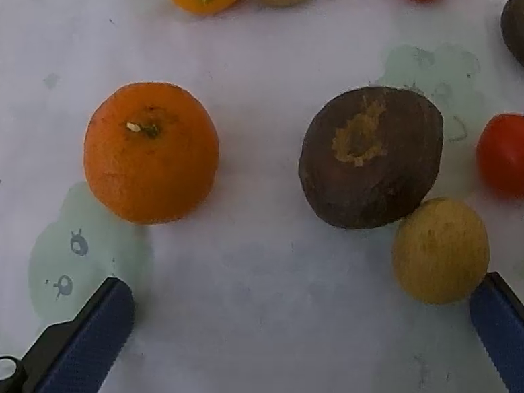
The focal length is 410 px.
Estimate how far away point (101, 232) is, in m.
0.118
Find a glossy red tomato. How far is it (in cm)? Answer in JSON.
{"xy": [518, 155], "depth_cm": 10.5}
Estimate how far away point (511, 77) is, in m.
0.137
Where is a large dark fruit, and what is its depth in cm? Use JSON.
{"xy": [370, 158], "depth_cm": 10.1}
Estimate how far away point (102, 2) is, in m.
0.153
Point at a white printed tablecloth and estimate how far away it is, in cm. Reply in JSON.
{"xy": [278, 389], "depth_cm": 10.2}
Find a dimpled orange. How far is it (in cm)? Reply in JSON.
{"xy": [151, 153], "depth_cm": 9.5}
